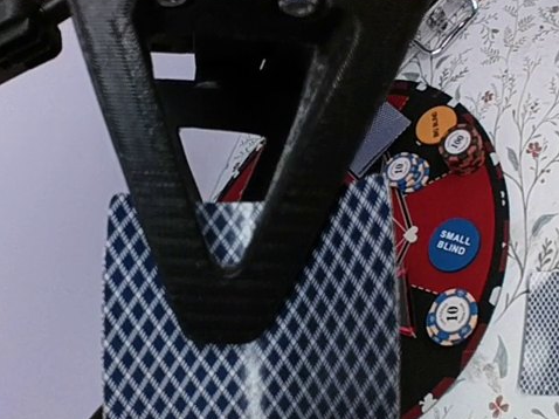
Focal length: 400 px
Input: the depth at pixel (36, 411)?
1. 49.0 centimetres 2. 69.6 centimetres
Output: 1.
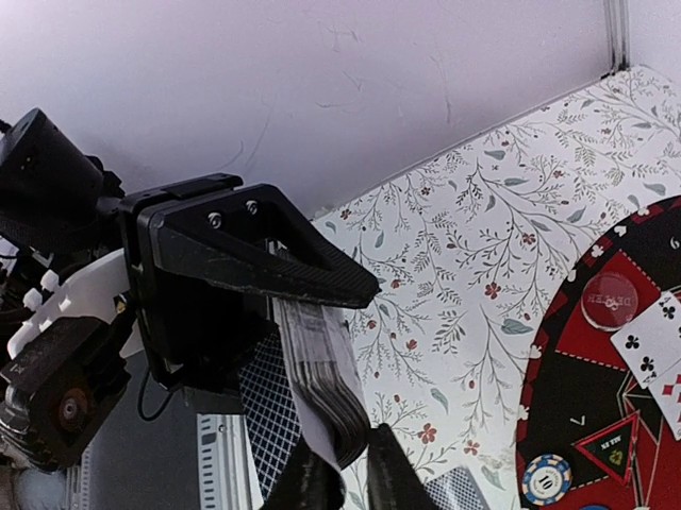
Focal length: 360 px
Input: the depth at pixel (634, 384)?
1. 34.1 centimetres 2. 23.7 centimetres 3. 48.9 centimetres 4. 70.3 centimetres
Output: 2.
